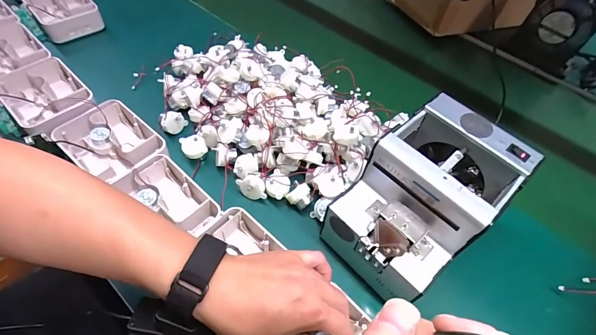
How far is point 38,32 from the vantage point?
602 millimetres

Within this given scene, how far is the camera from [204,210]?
404 mm

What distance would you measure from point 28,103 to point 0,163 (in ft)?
1.053

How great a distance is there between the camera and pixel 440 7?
0.695 m

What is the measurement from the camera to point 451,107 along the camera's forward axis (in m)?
0.367

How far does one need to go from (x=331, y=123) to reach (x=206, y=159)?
18.6cm

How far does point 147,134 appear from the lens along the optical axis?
1.527 feet

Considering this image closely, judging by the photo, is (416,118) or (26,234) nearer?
(26,234)

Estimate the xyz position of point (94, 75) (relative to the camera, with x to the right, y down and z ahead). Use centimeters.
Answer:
(-38.4, -17.4, 62.9)

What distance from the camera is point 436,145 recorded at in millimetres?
388

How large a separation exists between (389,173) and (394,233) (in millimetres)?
60

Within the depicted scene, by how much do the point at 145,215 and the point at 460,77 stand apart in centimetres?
81.9

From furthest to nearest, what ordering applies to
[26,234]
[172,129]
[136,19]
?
[136,19] > [172,129] > [26,234]

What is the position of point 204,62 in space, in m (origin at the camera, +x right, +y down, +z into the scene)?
(-0.153, -0.171, 0.544)

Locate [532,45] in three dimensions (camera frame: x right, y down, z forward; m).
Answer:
(0.501, -0.262, 0.712)

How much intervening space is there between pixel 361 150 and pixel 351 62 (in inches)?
15.35

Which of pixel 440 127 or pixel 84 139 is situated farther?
pixel 84 139

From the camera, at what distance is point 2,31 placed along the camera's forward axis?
22.66 inches

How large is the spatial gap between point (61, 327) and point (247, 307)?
0.340 meters

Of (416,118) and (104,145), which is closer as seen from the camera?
(416,118)

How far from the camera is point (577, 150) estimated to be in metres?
0.544

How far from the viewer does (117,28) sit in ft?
3.296

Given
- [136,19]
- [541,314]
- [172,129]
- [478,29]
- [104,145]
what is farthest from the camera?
[136,19]
